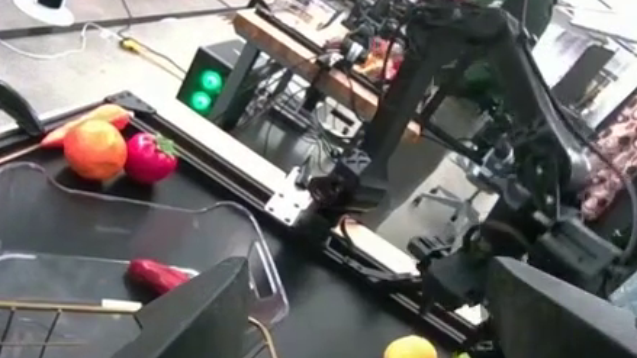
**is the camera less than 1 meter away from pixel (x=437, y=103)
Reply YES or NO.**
NO

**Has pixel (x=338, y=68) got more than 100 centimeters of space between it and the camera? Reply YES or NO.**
YES

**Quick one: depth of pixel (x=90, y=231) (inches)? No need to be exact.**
I'd say 20 inches.

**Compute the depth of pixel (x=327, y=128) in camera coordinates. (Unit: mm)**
Around 2938 millimeters.

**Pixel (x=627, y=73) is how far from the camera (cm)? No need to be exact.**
Around 422 centimeters.

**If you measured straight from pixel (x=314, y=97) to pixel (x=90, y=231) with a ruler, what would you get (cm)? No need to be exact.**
roughly 255 centimeters

